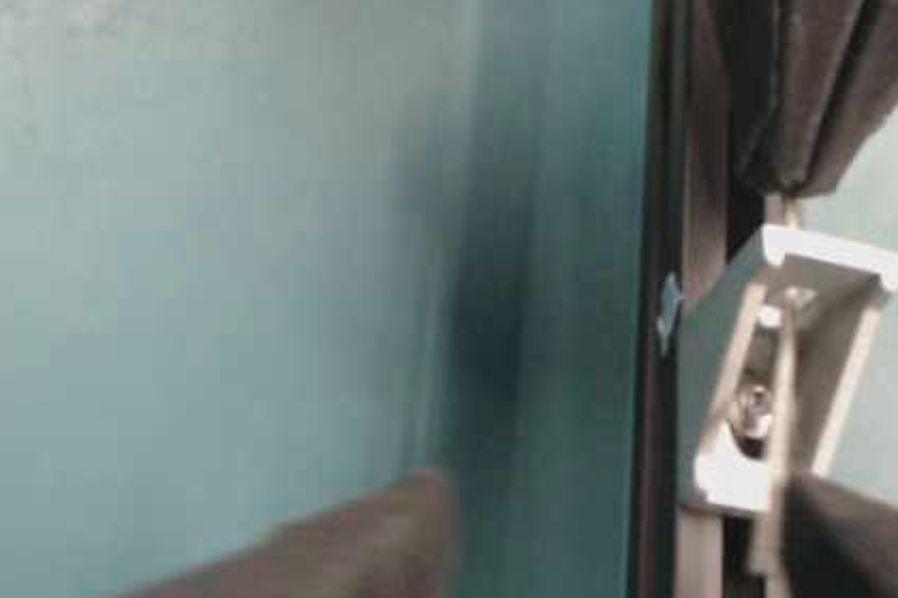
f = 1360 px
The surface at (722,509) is 3.8 centimetres above the table.
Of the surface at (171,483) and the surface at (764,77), the surface at (764,77) is higher.
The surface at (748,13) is 6.3 centimetres above the table.
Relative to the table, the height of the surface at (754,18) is 6.4 centimetres.
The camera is 19.0 centimetres above the table.
